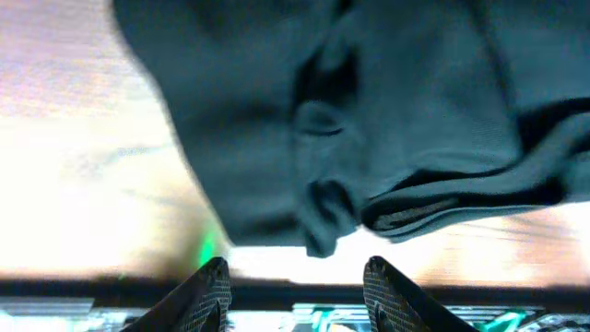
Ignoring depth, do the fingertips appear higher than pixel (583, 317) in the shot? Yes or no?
yes

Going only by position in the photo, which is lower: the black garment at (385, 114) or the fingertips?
the fingertips

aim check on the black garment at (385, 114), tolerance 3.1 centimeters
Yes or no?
no

